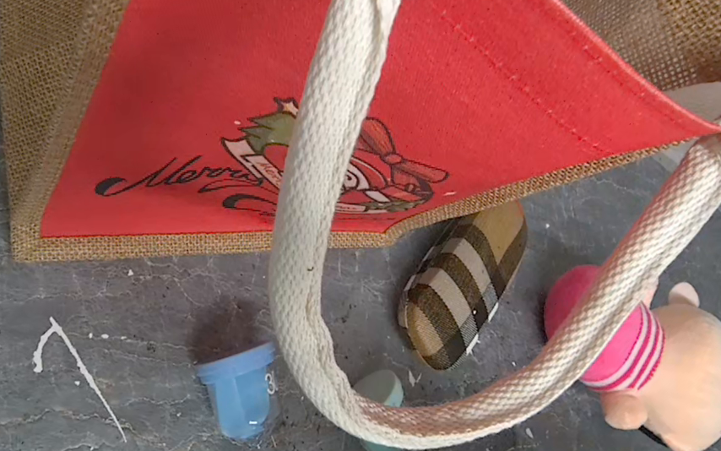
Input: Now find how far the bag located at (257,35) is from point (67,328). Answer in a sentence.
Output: The bag located at (257,35) lies at a distance from point (67,328) of about 180 mm.
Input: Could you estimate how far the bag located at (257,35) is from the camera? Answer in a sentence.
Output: In camera coordinates, the bag located at (257,35) has a depth of 177 mm.
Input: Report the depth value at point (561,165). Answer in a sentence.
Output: The camera's distance to point (561,165) comes out to 210 mm.
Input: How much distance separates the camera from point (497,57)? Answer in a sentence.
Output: Point (497,57) appears at a camera distance of 160 mm.
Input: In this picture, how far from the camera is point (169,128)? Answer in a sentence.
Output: Point (169,128) appears at a camera distance of 219 mm.
